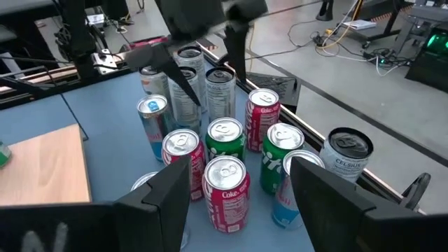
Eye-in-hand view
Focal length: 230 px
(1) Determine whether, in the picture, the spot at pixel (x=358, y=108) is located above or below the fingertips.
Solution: above
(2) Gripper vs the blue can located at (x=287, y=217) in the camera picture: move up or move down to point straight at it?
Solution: down
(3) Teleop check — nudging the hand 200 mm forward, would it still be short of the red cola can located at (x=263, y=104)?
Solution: yes
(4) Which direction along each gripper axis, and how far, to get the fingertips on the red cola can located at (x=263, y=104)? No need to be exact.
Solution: right by 53 mm, down by 48 mm, forward by 295 mm
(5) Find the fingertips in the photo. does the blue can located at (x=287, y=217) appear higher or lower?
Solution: lower
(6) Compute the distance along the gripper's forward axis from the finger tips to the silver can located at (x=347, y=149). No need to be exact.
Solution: 155 mm
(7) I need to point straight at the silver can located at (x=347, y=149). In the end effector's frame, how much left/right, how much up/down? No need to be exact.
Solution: right by 137 mm, down by 67 mm
